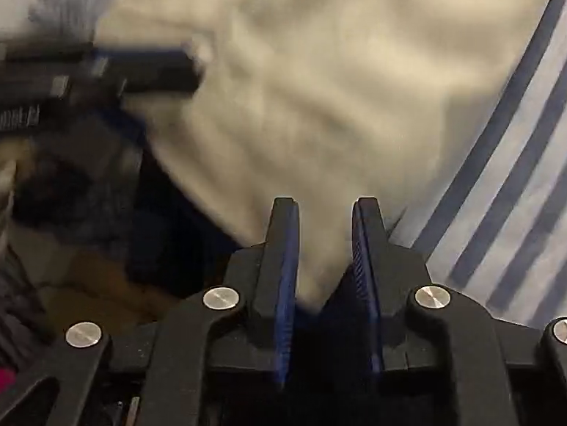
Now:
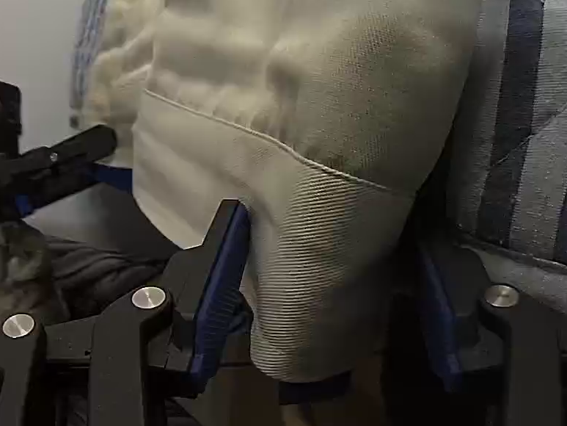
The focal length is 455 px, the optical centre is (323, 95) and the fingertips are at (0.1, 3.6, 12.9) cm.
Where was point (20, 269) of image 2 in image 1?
out of view
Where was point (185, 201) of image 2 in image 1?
[211, 162]
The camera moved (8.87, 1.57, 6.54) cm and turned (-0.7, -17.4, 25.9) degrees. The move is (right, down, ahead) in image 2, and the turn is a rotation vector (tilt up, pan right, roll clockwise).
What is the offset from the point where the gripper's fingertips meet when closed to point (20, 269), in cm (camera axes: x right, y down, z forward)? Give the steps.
Same point in image 1: out of view, so can't triangulate
Depth by eye ≈ 23.5 cm
Right of the camera ≈ -19.9 cm
Down from the camera ≈ 11.5 cm
From the fingertips = (right, down, depth) - fingertips = (-19.9, 11.5, 23.5) - (0.1, 3.6, 12.9) = (-20.0, 7.9, 10.6) cm
Between the fingers? no
